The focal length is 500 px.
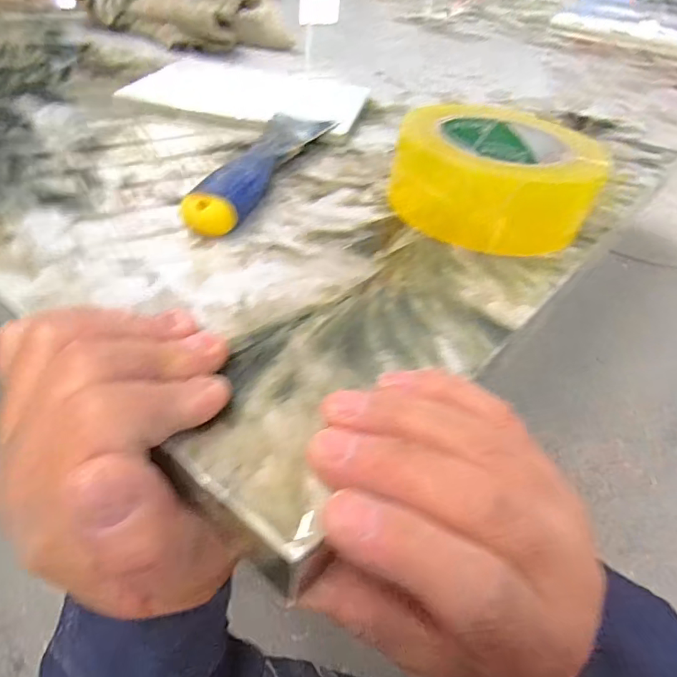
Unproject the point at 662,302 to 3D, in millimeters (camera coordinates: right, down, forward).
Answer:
(1214, -130, 1939)

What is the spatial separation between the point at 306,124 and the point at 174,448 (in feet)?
0.943

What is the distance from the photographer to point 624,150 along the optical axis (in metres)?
0.458

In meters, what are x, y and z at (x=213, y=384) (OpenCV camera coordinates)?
(-0.043, 0.016, 0.168)

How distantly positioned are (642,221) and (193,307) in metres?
2.849

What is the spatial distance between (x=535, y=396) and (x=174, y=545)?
1.455m

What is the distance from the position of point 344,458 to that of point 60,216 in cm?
21.2

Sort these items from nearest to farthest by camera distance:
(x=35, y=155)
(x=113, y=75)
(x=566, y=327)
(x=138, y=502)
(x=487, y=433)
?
1. (x=138, y=502)
2. (x=487, y=433)
3. (x=35, y=155)
4. (x=113, y=75)
5. (x=566, y=327)

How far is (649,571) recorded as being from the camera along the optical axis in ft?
3.497

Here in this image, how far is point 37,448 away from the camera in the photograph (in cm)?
13.8

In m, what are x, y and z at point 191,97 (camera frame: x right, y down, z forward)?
(-0.121, -0.196, 0.410)

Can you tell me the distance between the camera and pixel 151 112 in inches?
15.21

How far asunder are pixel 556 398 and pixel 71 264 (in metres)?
1.445

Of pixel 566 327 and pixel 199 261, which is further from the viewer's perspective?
pixel 566 327

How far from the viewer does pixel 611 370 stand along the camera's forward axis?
1.580 meters

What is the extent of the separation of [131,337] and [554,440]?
4.281 feet

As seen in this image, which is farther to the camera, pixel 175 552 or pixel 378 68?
pixel 378 68

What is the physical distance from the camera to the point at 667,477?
1.276m

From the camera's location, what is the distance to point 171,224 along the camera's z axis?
0.876ft

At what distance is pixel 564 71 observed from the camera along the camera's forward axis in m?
0.664

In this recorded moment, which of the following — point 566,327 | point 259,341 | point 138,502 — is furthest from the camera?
point 566,327

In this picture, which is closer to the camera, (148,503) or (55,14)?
(148,503)

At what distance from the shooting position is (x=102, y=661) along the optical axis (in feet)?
0.653
